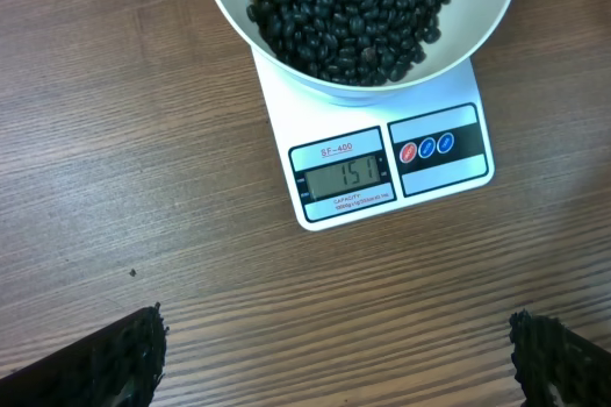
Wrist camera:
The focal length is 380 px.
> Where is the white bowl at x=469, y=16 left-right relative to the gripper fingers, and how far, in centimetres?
right 7.1 cm
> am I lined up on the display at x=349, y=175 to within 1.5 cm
no
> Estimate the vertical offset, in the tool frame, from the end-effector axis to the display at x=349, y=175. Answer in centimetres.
down 3.2 cm
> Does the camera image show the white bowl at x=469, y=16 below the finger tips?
no
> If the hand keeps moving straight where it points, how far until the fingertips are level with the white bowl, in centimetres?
17.5 cm
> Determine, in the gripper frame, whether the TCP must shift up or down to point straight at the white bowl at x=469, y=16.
up
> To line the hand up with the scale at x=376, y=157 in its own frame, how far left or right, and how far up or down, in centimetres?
right 2.0 cm / down 2.1 cm
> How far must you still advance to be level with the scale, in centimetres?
18.6 cm
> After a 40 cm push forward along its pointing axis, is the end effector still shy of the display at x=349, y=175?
no
